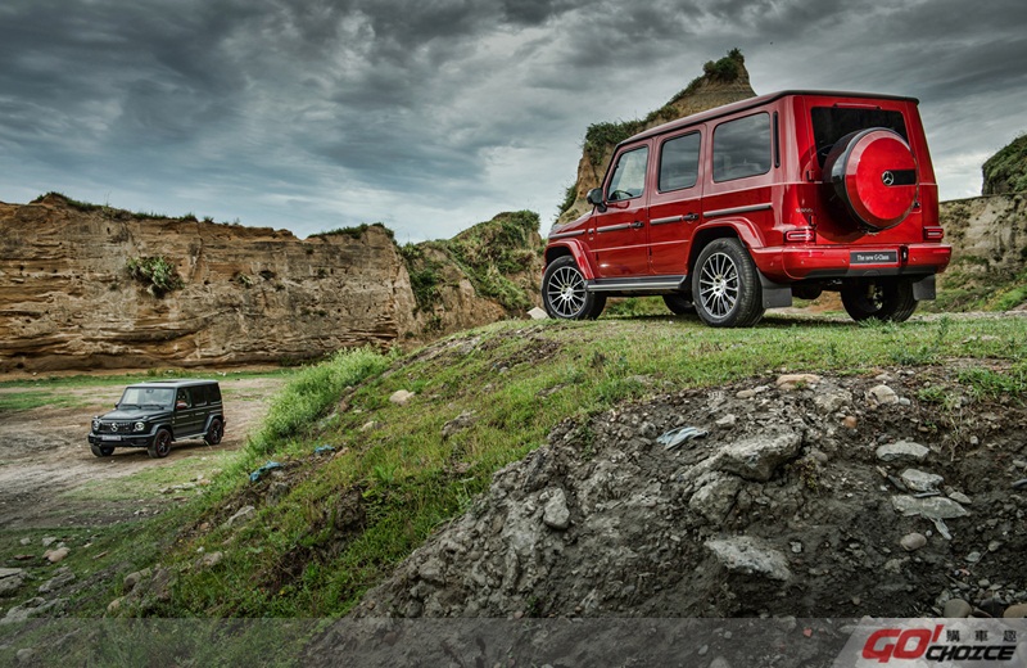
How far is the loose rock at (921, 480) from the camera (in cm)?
364.3
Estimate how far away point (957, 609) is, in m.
2.969
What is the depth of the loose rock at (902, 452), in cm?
384.2
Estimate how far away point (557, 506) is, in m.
4.027
